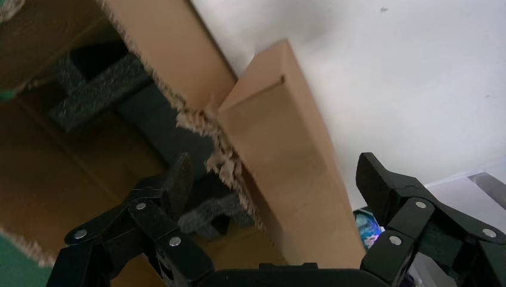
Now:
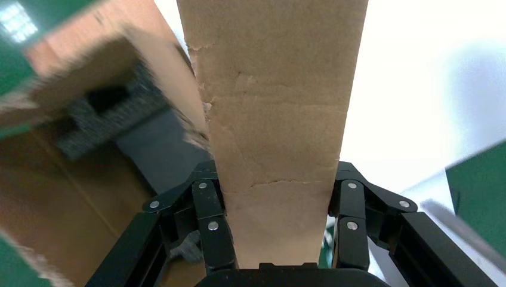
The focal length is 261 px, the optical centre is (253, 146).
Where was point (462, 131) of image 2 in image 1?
out of view
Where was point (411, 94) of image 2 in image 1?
[494, 28]
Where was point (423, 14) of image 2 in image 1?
out of view
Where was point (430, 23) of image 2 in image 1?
out of view
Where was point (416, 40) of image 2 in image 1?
out of view
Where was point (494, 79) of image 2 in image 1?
out of view
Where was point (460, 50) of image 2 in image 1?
out of view
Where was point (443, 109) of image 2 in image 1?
out of view
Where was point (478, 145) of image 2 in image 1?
out of view
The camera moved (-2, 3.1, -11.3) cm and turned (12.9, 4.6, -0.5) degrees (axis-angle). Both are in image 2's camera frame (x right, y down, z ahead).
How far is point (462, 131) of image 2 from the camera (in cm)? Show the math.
Match in image 1: out of view, so can't triangulate
Depth: about 50.6 cm
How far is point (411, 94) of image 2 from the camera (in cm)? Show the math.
Match in image 1: (494, 28)
Lens distortion: small
Without the rotation = (494, 28) rotated by (-12.9, -4.6, 0.5) degrees = (444, 100)
Shift in x = 444 - 411 = 33 px
Pixels from centre = 444 - 253 = 191 px
Depth = (focal length * move right - pixels from centre * move ahead) / shift = (261 * (-2) - 191 * (-11.3)) / 33 = (-522 - (-2158.3)) / 33 = 1636.3 / 33 = 49.6 cm
